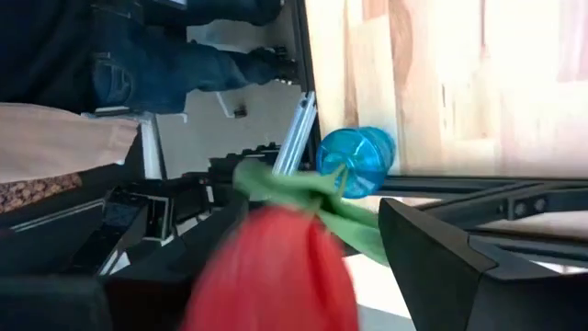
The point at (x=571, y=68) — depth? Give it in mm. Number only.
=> 242
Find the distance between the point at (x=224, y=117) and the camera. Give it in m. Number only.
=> 1.725
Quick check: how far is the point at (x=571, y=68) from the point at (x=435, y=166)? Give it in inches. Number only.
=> 5.2
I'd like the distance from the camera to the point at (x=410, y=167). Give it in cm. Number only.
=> 33.2
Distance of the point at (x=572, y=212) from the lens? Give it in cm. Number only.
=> 25.8
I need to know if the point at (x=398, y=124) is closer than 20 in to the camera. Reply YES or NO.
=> YES
